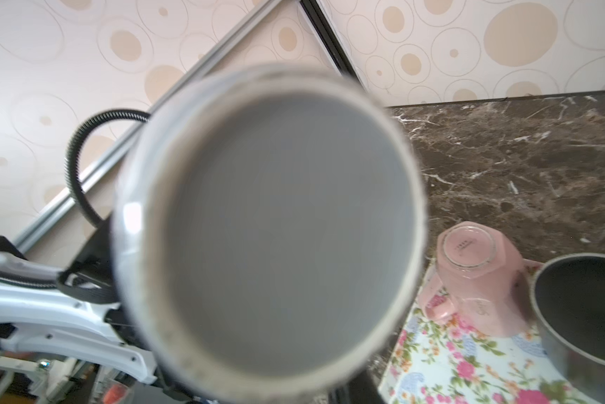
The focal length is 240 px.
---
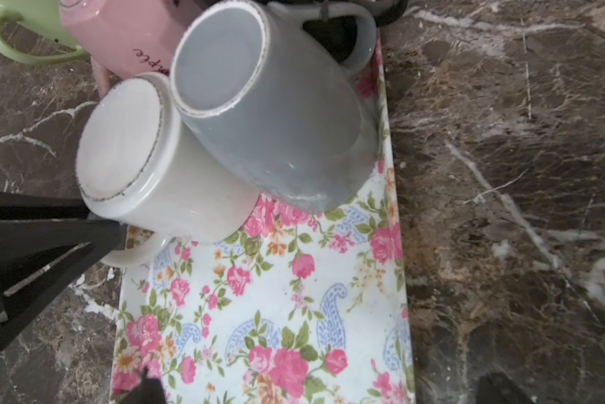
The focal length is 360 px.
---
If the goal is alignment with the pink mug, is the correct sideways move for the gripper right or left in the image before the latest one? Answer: right
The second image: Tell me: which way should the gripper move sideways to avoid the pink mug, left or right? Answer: right
